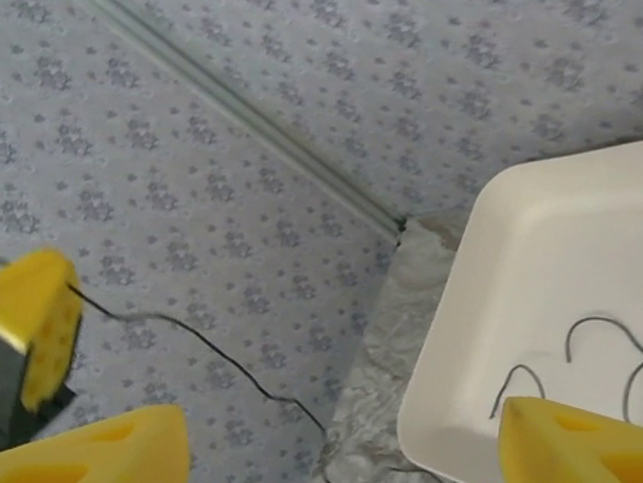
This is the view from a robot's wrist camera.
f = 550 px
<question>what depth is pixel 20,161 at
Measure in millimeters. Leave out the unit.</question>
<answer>663</answer>
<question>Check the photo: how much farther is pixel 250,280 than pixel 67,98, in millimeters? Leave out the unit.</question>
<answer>123</answer>
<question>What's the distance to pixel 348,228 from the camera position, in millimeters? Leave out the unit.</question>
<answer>929</answer>
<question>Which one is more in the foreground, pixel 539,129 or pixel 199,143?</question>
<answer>pixel 539,129</answer>
